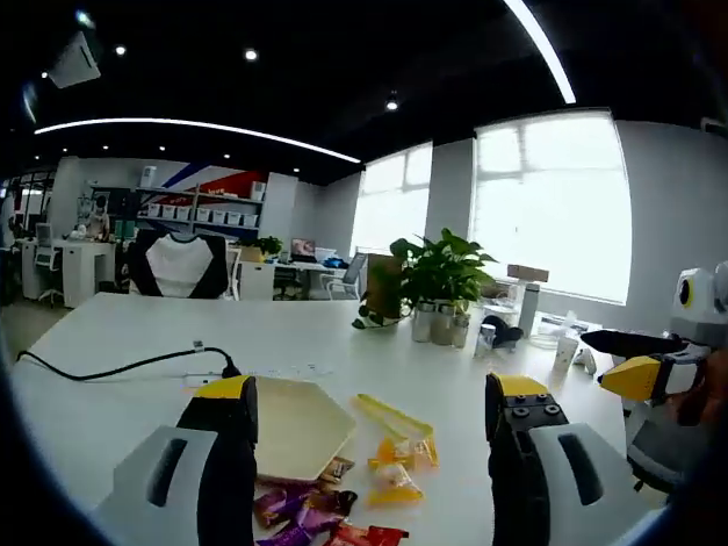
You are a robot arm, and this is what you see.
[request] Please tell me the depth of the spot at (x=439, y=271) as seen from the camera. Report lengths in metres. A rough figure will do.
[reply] 0.72 metres.
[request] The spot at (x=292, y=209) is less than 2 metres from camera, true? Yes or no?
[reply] No.
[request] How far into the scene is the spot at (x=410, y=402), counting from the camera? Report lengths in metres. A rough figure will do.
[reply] 0.38 metres.
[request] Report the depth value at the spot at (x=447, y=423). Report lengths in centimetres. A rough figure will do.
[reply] 31 centimetres.
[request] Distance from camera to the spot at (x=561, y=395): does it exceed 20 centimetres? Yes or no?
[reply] Yes.
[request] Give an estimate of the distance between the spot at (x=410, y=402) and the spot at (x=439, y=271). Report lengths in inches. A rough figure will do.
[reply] 18 inches.
